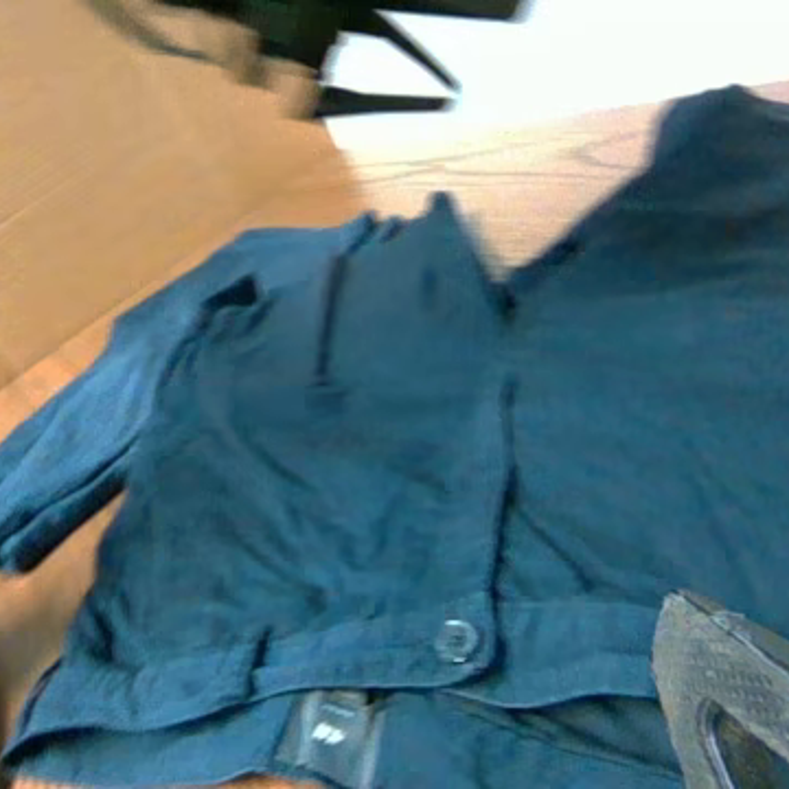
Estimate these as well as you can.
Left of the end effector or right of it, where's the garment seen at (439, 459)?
I'm going with right.
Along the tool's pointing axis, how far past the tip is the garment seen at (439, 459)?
The garment seen at (439, 459) is 24.2 cm ahead.
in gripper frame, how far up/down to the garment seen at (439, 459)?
You'd move 11.0 cm down.
